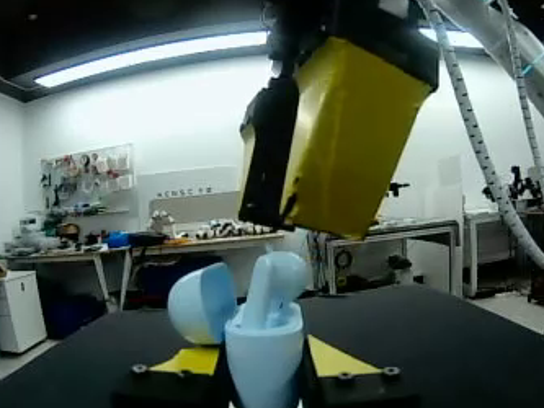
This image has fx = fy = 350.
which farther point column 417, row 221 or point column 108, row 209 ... point column 108, row 209
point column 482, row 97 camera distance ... 3.13 m
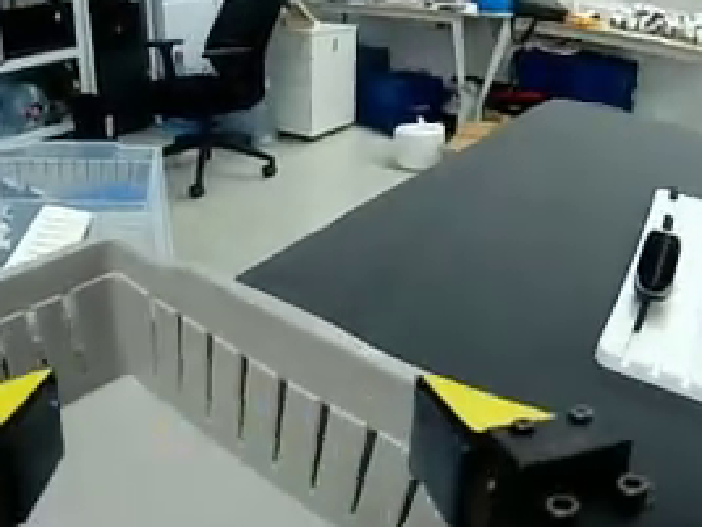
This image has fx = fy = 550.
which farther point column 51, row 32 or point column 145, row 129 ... point column 145, row 129
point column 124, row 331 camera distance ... 0.27 m
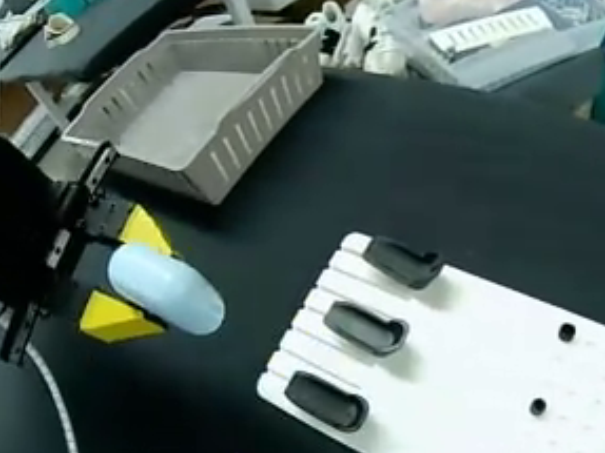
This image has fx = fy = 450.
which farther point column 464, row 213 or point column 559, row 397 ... point column 464, row 213
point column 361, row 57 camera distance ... 0.94 m
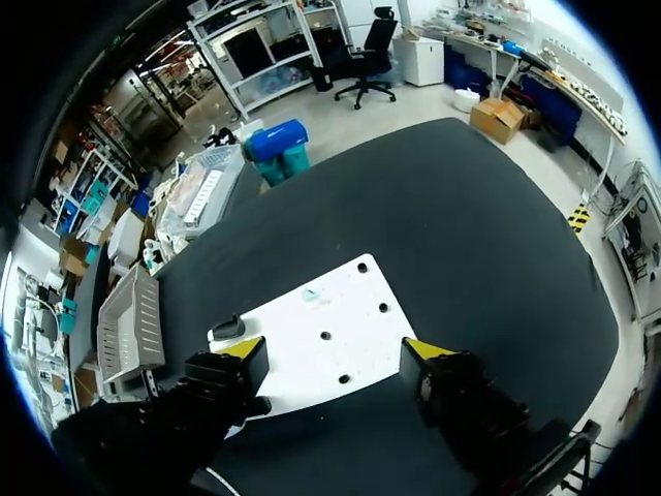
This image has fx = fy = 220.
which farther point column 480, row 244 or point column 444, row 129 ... point column 444, row 129
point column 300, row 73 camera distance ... 2.06 m
